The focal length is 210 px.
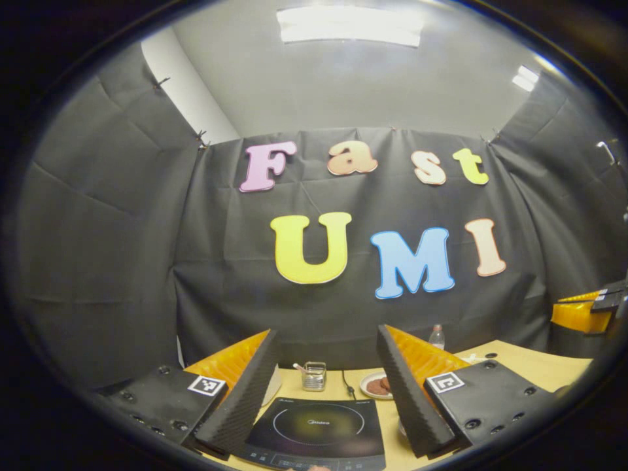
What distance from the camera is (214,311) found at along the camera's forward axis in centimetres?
82.7

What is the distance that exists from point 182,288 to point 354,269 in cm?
83.0

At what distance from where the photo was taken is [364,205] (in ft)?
3.070

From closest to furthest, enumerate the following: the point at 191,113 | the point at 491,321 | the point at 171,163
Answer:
the point at 491,321 → the point at 171,163 → the point at 191,113

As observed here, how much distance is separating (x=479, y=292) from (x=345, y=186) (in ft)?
2.898

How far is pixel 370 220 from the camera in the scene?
35.71 inches

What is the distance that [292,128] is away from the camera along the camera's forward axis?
8.105ft

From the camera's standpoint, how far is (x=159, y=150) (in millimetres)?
788

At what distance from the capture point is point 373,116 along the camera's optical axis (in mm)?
2161

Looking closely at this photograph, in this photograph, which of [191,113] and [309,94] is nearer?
[191,113]

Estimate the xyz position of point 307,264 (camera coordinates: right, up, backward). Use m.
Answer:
(-0.026, -0.137, -0.858)

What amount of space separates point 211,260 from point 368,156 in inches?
39.59

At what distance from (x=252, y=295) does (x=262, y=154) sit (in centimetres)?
86.7

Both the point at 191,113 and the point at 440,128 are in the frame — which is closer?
the point at 191,113

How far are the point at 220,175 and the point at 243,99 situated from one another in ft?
5.753

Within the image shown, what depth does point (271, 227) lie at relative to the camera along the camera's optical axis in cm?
93.4

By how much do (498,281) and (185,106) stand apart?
279.6 centimetres

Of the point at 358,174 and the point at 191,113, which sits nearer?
the point at 358,174

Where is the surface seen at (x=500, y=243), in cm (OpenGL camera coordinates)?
(98.6, -4.3, -78.3)

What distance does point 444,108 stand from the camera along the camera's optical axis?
68.25 inches

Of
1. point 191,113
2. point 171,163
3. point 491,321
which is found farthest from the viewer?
point 191,113

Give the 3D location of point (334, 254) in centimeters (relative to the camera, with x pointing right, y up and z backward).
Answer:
(8.5, -8.8, -85.9)

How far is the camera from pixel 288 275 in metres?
0.851
